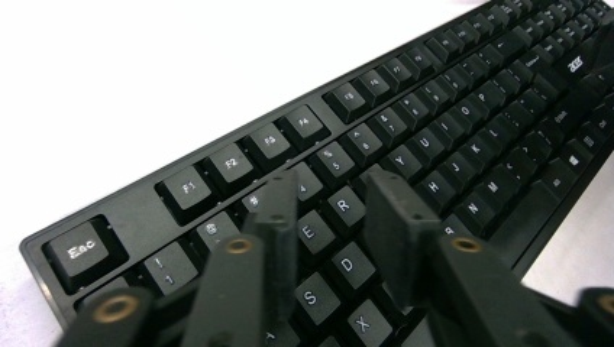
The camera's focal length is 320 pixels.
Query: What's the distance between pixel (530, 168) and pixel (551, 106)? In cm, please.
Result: around 6.3cm
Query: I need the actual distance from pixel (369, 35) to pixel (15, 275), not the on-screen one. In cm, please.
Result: around 22.3cm
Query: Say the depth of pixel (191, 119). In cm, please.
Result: around 15.5cm
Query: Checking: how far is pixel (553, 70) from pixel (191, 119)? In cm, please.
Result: around 23.3cm
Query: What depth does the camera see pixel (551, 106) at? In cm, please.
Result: around 19.6cm
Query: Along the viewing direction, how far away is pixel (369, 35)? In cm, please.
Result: around 21.5cm
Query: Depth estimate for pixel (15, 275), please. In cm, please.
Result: around 11.1cm
